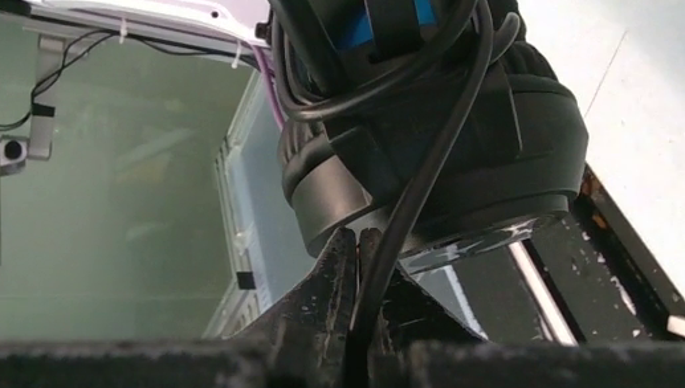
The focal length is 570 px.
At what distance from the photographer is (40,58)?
29.77 inches

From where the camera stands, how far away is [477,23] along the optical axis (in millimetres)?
121

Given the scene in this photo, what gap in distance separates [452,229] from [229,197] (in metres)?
0.884

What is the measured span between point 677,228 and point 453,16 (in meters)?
0.260

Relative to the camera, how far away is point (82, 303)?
1610mm

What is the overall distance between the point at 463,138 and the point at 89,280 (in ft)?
5.406

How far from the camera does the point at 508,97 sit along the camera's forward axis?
0.135 meters

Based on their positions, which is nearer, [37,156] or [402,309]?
[402,309]

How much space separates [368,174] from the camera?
0.448 ft

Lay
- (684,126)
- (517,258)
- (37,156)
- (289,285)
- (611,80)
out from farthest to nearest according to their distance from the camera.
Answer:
(37,156)
(289,285)
(517,258)
(611,80)
(684,126)

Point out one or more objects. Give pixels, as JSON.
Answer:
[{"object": "ear cup", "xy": [459, 139]}]

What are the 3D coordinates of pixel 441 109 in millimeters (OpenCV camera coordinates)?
(23, -19, 128)

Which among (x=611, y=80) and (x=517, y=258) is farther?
(x=517, y=258)

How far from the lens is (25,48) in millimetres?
778

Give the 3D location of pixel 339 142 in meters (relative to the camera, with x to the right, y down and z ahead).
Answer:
(-0.001, -0.012, 0.133)

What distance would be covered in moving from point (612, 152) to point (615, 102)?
0.032 m

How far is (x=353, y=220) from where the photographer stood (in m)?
0.145

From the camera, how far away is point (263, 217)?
856 millimetres
